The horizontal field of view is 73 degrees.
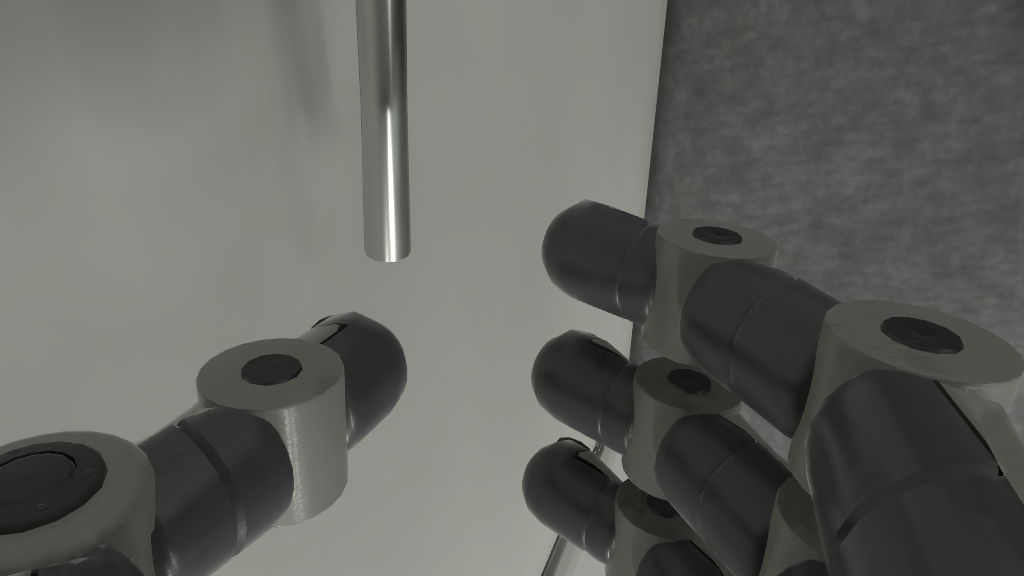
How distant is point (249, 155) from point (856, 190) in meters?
1.101

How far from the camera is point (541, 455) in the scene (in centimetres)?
16.6

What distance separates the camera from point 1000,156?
3.433 feet

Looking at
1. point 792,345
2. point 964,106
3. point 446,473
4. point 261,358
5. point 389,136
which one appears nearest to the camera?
point 792,345

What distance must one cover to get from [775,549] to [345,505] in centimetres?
30.2

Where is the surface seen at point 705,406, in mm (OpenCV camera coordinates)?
(36, 22, 129)

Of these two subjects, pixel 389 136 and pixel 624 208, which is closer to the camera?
pixel 389 136

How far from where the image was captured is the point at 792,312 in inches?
3.94

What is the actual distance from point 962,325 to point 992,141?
3.863 feet

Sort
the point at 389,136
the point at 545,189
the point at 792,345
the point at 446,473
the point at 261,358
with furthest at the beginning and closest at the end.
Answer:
1. the point at 545,189
2. the point at 446,473
3. the point at 389,136
4. the point at 261,358
5. the point at 792,345

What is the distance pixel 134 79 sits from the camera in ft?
0.667

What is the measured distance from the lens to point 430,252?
416 millimetres

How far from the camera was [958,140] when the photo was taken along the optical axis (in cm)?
105.7

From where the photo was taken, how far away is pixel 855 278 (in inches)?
46.60

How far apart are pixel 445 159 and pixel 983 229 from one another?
103.1 centimetres

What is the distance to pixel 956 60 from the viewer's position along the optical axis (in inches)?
40.18

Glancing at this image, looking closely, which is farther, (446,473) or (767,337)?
(446,473)

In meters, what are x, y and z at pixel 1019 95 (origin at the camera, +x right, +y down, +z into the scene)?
(0.737, -0.280, 1.010)

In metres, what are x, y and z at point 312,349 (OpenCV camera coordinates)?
(-0.039, 0.012, 0.135)

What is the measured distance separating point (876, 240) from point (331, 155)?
1.087 m

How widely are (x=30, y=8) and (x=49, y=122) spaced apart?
2.8cm

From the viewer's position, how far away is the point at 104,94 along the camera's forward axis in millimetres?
195
